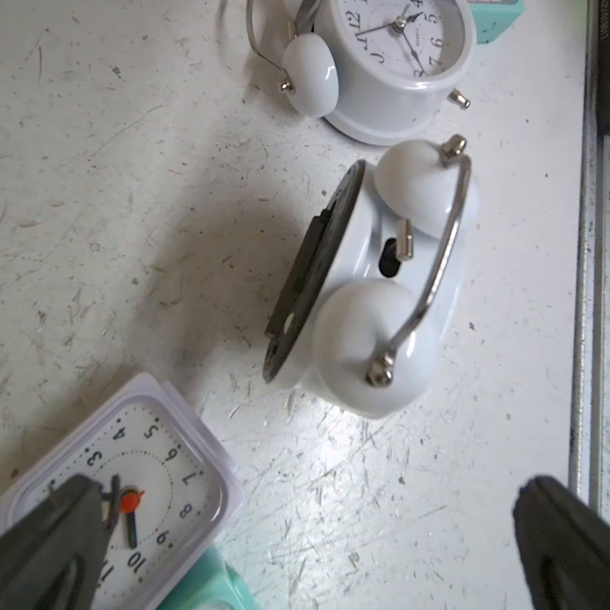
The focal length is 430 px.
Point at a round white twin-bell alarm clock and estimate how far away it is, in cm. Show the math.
Pixel: (360, 321)
Edges: (331, 401), (427, 141)
Apparent size = sqrt((427 - 331)**2 + (401 - 141)**2) = 277 px
Physical size ~ 7.8 cm
Distance from the camera = focal length * physical size / apparent size = 430 * 7.8 / 277 = 12.1 cm
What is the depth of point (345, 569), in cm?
18.9
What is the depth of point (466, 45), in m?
0.215
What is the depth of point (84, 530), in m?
0.087
